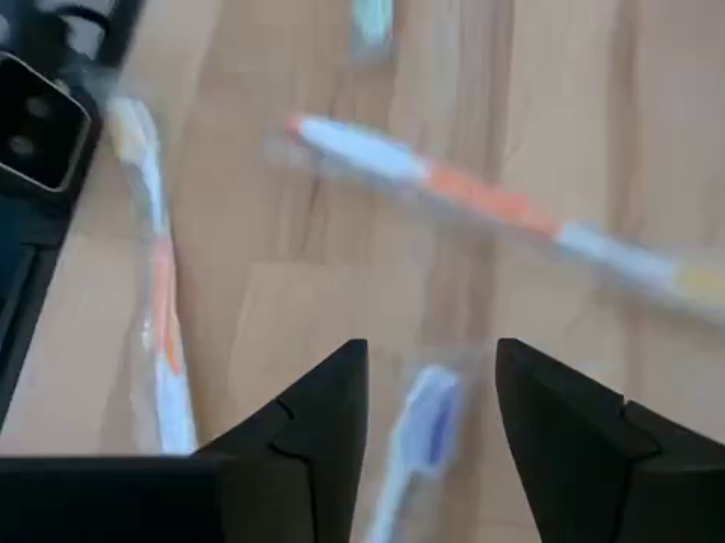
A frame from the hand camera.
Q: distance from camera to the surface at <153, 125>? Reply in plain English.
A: The camera sees the surface at <153, 125> at a depth of 22.9 centimetres.
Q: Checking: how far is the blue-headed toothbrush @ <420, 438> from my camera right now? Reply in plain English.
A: From where the picture was taken, the blue-headed toothbrush @ <420, 438> is about 15.9 centimetres away.
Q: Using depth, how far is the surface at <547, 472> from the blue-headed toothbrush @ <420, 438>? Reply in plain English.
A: As the crow flies, the surface at <547, 472> to the blue-headed toothbrush @ <420, 438> is 8.4 centimetres.
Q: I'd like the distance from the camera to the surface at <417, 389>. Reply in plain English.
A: The z-distance from the camera to the surface at <417, 389> is 16.5 centimetres.
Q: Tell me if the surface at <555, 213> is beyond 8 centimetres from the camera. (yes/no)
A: yes
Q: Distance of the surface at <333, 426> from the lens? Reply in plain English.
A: The surface at <333, 426> appears at a camera distance of 6.8 centimetres.
